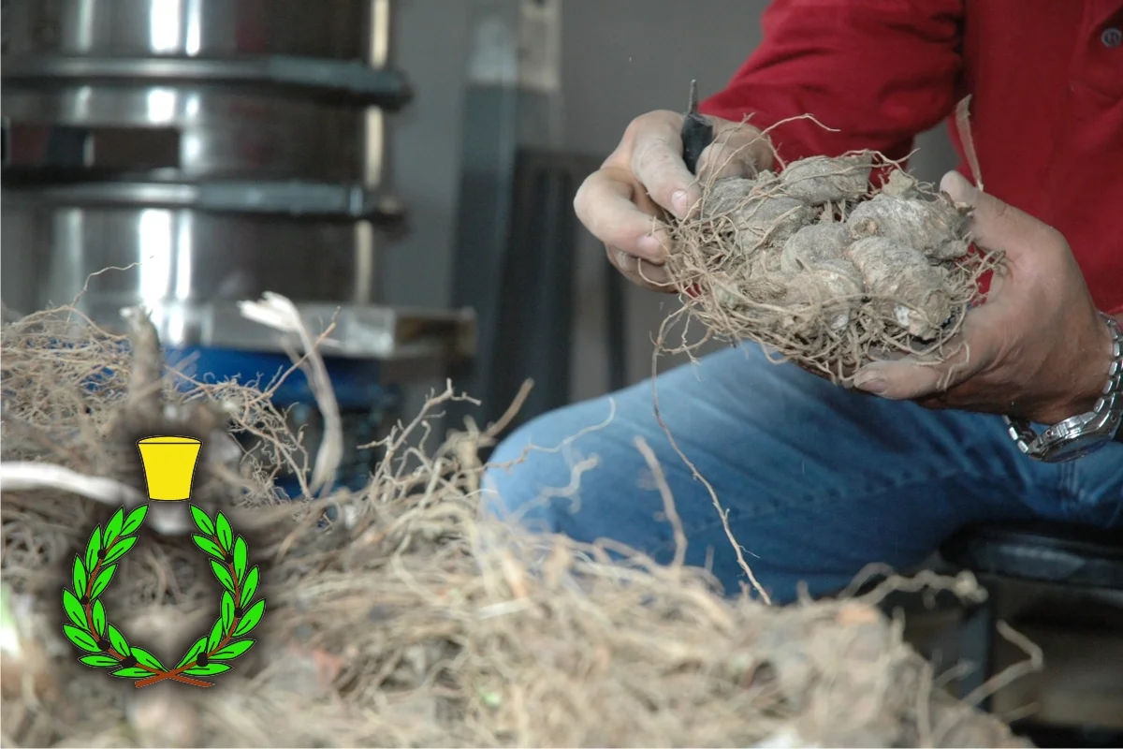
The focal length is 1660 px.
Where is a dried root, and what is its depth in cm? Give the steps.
Location: (827, 263)
Edges: (673, 257), (999, 266)
Apparent span = sqrt((999 - 673)^2 + (266 - 257)^2) = 326 px
Actual span ≈ 21.2 cm
Depth = focal length * actual span / apparent span = 1660 * 21.2 / 326 = 108.0 cm
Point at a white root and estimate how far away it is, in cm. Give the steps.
Location: (316, 379)
Edges: (271, 292), (335, 474)
Apparent span = sqrt((335 - 271)^2 + (474 - 292)^2) = 193 px
Actual span ≈ 9.3 cm
Depth = focal length * actual span / apparent span = 1660 * 9.3 / 193 = 80.0 cm
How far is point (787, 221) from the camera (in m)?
1.094
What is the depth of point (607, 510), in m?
1.361
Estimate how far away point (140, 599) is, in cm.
77.0
